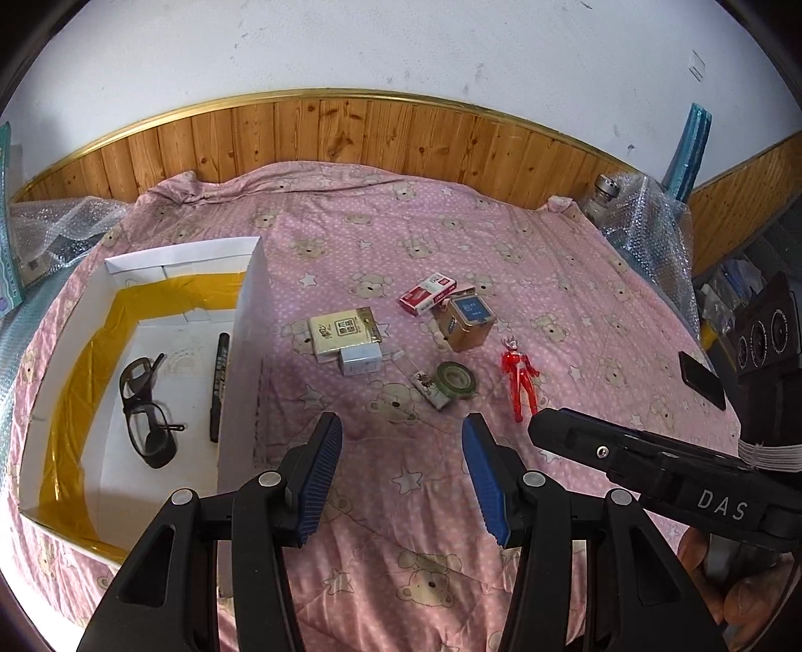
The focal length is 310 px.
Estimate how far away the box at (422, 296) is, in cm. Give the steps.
True size ≈ 7.6 cm
Opposite edges: (405, 310), (449, 277)
Size in the image = √((449 - 405)² + (310 - 277)²) = 55 px
Depth = focal length × true size / size in the image = 310 × 7.6 / 55 = 42.8 cm
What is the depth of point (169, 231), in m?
0.437
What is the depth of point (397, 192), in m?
0.583
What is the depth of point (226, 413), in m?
0.168
